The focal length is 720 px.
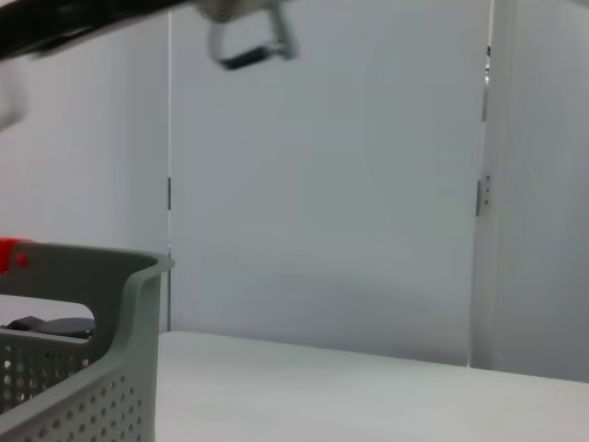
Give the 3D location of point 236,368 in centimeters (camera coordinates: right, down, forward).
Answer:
(-6.7, 17.0, 82.6)

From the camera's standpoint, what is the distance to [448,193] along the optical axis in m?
0.871

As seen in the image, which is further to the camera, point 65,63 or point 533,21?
point 533,21

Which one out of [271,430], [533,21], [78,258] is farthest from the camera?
[533,21]

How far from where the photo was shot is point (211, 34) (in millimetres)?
910

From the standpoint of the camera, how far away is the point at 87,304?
45.5 cm

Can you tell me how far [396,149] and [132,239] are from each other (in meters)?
0.339

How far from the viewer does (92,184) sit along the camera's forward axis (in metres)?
0.776

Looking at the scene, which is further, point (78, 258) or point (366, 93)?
point (366, 93)

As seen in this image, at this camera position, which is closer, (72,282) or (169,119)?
(72,282)

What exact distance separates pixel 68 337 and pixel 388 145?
0.514m

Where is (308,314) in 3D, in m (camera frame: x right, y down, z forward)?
(0.018, 0.121, 0.934)

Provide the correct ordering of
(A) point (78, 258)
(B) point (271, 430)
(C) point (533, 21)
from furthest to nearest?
(C) point (533, 21) → (B) point (271, 430) → (A) point (78, 258)

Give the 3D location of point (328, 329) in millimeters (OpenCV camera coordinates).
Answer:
(43, 141, 930)

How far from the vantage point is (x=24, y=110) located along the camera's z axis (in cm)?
65.9

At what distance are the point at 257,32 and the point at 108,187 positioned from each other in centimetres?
27.2

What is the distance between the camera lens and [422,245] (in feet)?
2.909

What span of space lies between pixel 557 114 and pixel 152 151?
1.617 ft

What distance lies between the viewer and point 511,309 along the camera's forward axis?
0.908 meters

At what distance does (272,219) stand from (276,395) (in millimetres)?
256

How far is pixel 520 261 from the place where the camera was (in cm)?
89.9

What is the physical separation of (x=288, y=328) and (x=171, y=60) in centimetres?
38.0

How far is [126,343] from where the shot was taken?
356mm
